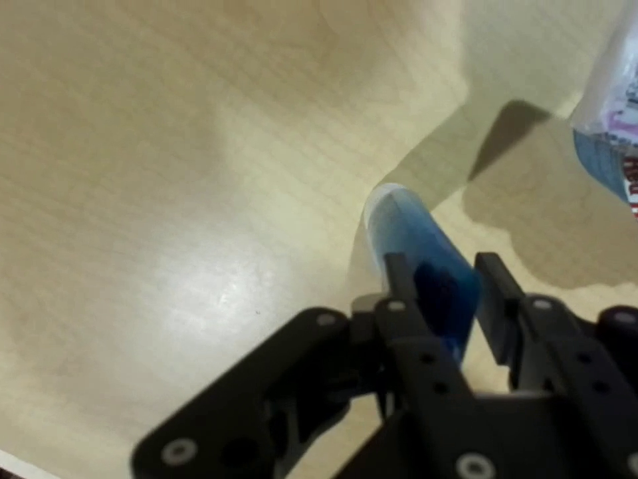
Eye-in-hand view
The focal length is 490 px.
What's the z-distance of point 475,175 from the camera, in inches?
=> 10.3 in.
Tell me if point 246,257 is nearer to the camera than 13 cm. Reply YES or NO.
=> NO.
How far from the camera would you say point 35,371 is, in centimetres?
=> 33.5 cm.
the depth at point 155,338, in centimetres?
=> 31.7 cm.
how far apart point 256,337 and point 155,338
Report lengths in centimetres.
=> 6.4 cm.
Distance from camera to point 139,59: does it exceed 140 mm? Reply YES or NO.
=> YES.
